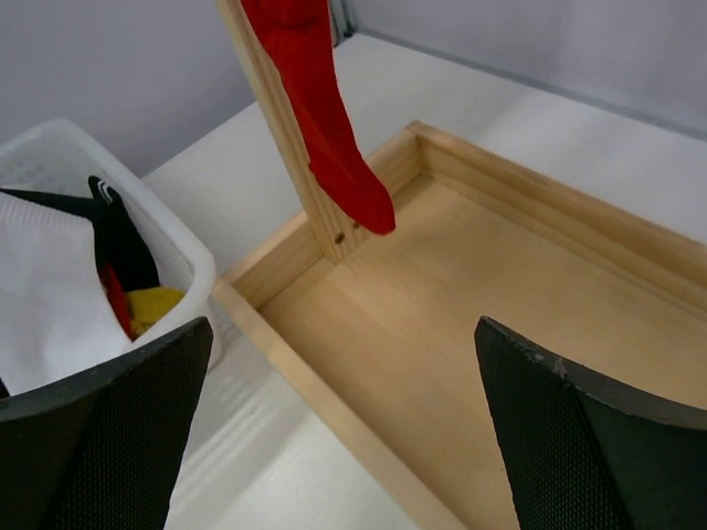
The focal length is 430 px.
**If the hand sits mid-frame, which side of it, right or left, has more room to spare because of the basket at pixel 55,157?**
Right.

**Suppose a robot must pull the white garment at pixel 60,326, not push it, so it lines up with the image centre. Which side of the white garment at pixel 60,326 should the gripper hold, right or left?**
Right.

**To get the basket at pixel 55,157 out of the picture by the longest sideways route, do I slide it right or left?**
Right.

